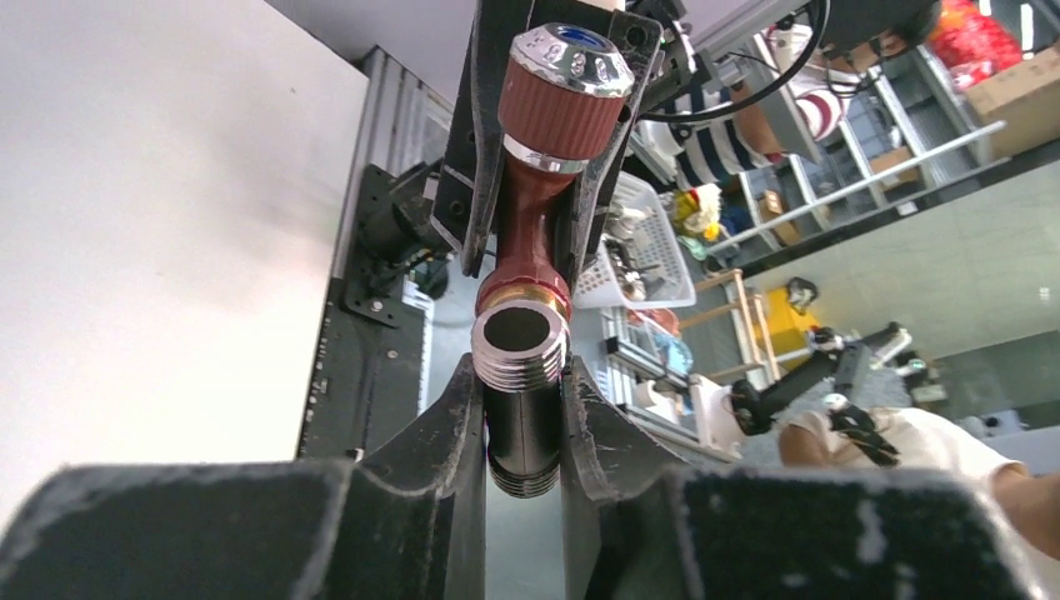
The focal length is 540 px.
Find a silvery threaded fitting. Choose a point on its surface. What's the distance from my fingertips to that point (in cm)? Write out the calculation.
Where the fingertips would meet: pixel (527, 366), depth ≈ 14.9 cm
Silvery threaded fitting: pixel (520, 331), depth ≈ 11.8 cm
Ahead = object depth - fingertip depth = 11.8 - 14.9 = -3.1 cm
Right of the fingertips ≈ -0.1 cm
Down from the fingertips ≈ -1.1 cm
Straight-line distance = sqrt(ahead^2 + right^2 + down^2) = sqrt((-3.1)^2 + (-0.1)^2 + (-1.1)^2) = 3.3 cm
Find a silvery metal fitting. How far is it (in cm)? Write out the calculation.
Pixel: (568, 55)
Edge pixels: (517, 37), (634, 80)
Size in pixels = sqrt((634 - 517)^2 + (80 - 37)^2) = 125 px
Real size ≈ 3.6 cm
Depth = focal length * real size / size in pixels = 540 * 3.6 / 125 = 15.6 cm
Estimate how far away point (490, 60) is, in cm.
19.8
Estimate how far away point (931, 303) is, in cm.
400.0
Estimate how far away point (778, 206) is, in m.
4.177
